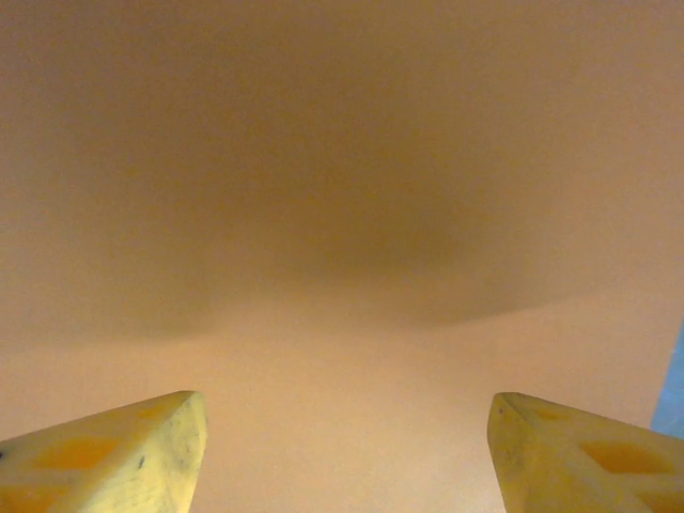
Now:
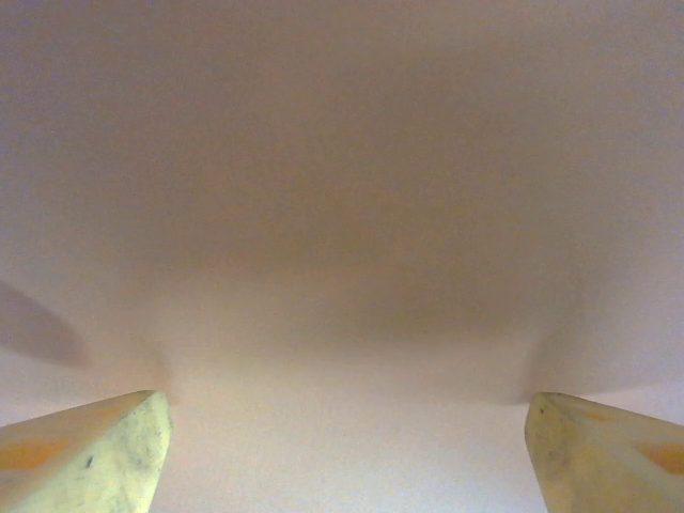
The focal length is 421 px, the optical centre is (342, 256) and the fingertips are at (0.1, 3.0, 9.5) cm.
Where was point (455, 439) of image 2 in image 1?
[432, 365]
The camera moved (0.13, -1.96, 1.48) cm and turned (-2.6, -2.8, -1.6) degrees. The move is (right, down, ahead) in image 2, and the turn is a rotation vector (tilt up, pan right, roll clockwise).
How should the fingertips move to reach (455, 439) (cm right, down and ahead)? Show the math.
Match in image 1: (432, 365)
Lens distortion: small
Corrected for the turn = (432, 365) rotated by (2.6, 2.8, 1.6) degrees = (450, 349)
Shift in y = 349 - 439 = -90 px
Pixels from centre = 349 - 256 = 93 px
Depth = (focal length · move down - pixels from centre · move ahead) / shift = (421 · (-1.96) - 93 · 1.48) / (-90) = (-825.16 - 137.64) / (-90) = -962.8 / (-90) = 10.7 cm
Right of the camera = (x - centre x) · depth / focal length = (455 - 342) · 10.7 / 421 = 2.9 cm
Down from the camera = (y - centre y) · depth / focal length = (439 - 256) · 10.7 / 421 = 4.7 cm
Offset = (right, down, depth) - fingertips = (2.9, 4.7, 10.7) - (0.1, 3.0, 9.5) = (2.8, 1.7, 1.2) cm
Between the fingers? no
